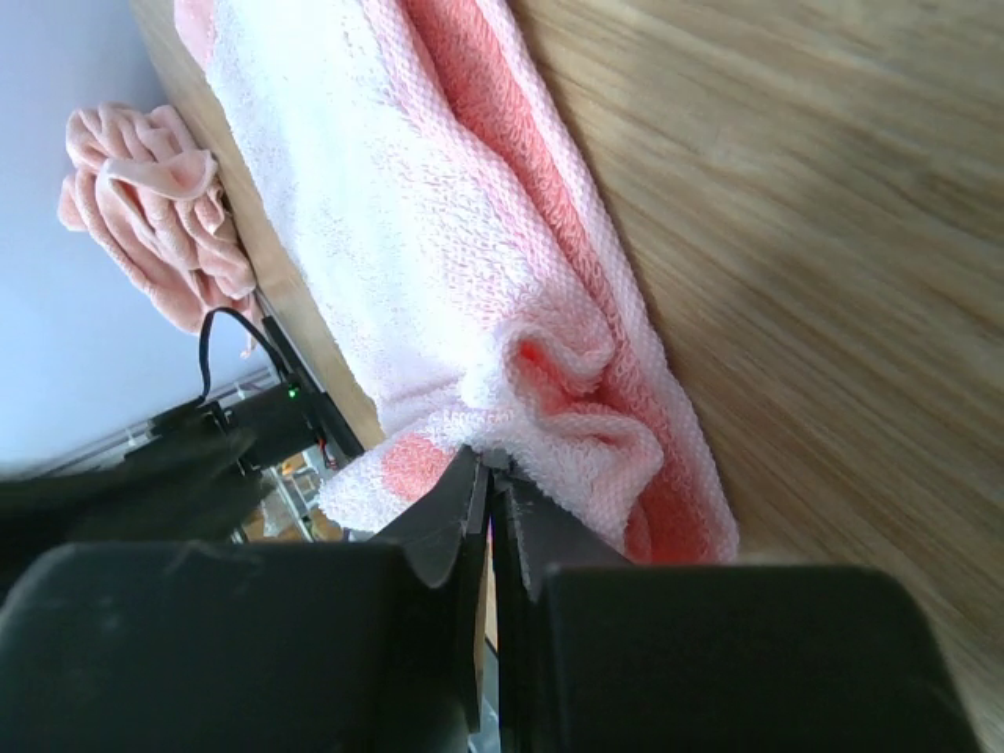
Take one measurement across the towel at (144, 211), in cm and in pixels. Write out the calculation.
Physical size ≈ 20.6 cm
Edge pixels: (107, 104), (185, 329)
Apparent size = √((185 - 107)² + (329 - 104)²) = 238 px
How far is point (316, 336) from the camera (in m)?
0.41
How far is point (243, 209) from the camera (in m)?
0.44
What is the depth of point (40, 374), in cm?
70.5
